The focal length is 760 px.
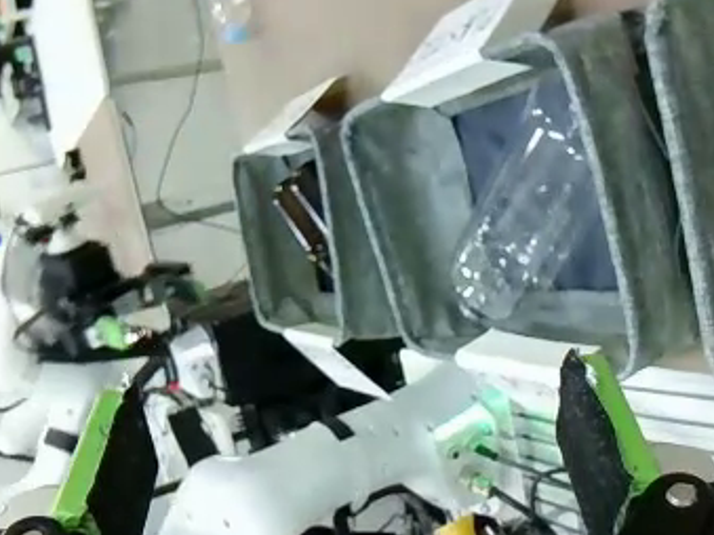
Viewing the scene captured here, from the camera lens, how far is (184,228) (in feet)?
8.501

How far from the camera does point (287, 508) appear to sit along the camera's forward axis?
845 millimetres

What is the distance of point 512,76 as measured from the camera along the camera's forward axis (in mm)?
549

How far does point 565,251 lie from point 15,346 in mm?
560

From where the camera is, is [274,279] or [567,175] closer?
[567,175]

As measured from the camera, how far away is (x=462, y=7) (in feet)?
1.919

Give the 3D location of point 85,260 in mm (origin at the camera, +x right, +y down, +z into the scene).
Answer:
(-262, -5, 712)

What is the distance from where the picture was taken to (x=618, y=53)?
433 millimetres

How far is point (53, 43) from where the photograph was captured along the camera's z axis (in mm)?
2430

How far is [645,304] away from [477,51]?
0.187 metres

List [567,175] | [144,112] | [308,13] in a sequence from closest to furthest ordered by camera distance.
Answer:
[567,175] < [308,13] < [144,112]

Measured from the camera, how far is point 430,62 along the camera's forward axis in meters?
0.534

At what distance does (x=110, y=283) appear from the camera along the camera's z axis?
2.368 ft

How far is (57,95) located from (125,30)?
13.55 inches

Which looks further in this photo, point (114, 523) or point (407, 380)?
point (407, 380)

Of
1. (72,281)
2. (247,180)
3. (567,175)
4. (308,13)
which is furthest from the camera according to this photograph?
(247,180)

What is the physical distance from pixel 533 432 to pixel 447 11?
1.708ft

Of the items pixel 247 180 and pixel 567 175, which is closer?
pixel 567 175

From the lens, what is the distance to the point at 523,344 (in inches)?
22.26

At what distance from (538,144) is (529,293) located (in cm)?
12.4

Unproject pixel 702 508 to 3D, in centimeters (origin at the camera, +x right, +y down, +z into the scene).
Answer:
(4.8, 3.4, 9.5)

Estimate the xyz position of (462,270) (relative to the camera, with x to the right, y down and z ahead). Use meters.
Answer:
(0.090, 0.003, 0.651)

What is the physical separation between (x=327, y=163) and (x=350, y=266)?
10.1 centimetres
